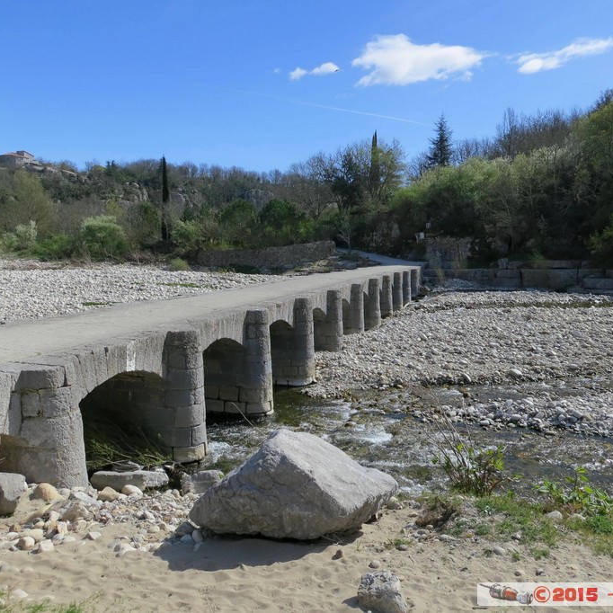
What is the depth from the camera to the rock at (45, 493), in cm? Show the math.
Edge pixels: (32, 489), (62, 497)
Actual span parallel to the image plane ≈ 27.9 cm
Span in the image = √((62 - 32)² + (497 - 489)²) = 31 px
Focal length ≈ 630 px
Distance = focal length × actual span / span in the image = 630 × 27.9 / 31 = 567.0 cm
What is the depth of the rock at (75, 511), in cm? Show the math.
Edge pixels: (62, 513), (89, 513)
Actual span parallel to the image plane ≈ 23.2 cm
Span in the image = 89 - 62 = 27 px
Distance = focal length × actual span / span in the image = 630 × 23.2 / 27 = 541.3 cm
